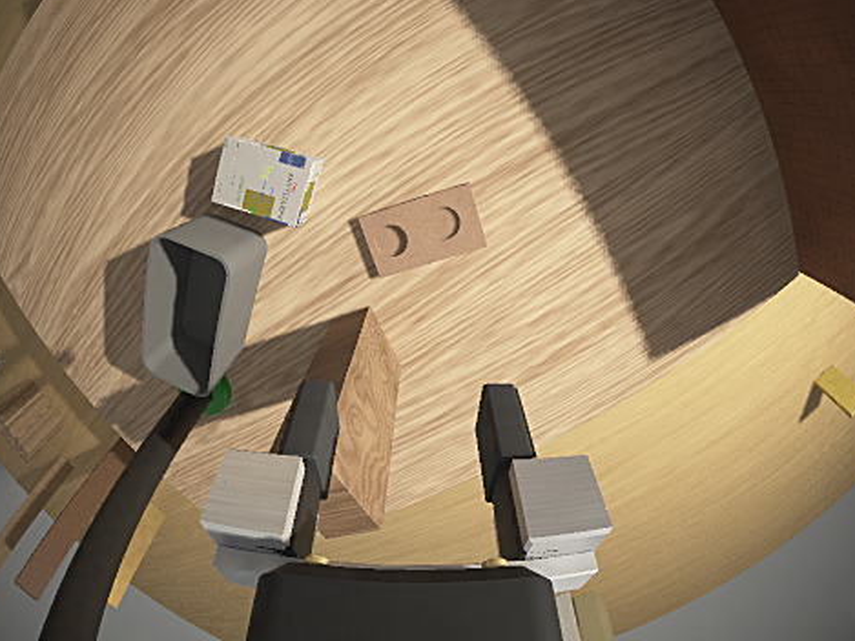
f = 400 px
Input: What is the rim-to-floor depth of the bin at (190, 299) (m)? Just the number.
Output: 0.097
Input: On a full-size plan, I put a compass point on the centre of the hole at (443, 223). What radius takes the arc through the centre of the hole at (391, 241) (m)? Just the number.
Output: 0.061
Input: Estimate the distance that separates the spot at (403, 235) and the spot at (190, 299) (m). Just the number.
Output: 0.298
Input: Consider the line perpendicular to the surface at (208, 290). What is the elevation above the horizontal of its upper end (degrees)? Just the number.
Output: 90
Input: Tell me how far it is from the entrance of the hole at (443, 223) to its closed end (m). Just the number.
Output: 0.004
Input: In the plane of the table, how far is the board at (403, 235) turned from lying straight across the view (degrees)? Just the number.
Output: 17
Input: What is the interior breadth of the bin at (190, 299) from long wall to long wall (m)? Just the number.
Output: 0.094
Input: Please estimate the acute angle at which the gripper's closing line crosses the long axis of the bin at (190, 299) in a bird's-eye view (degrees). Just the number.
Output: 69
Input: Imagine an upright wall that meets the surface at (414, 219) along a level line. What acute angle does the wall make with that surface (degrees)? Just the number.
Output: 90
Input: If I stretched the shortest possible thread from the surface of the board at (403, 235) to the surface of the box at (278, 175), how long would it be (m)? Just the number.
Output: 0.057
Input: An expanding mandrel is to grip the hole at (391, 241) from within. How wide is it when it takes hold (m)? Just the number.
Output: 0.037
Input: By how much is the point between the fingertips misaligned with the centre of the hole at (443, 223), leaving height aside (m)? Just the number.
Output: 0.024
